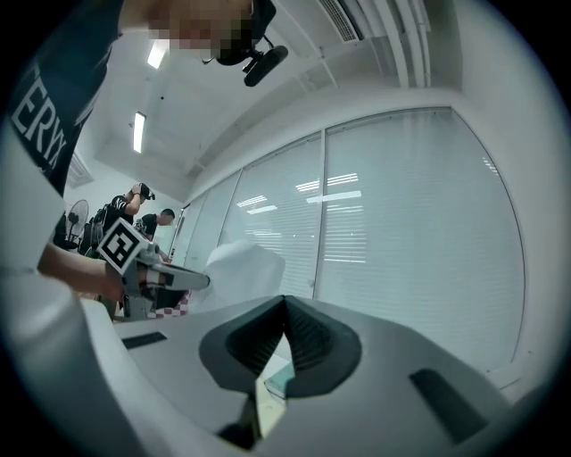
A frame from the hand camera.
From pixel (177, 127), how far is pixel (331, 139)?
A) 3078 millimeters B) 2176 millimeters
A) 3078 millimeters
Now determine: pixel (311, 178) or pixel (247, 182), which is farther from the camera?
A) pixel (311, 178) B) pixel (247, 182)
B) pixel (247, 182)
If I'm looking through this camera, how far away is pixel (177, 127)?
A) 192 millimeters B) 1900 millimeters C) 413 millimeters D) 886 millimeters
B) 1900 millimeters
What's the z-distance of pixel (331, 139) from the camera?
A) 919 millimeters B) 418 millimeters C) 191 millimeters
A) 919 millimeters
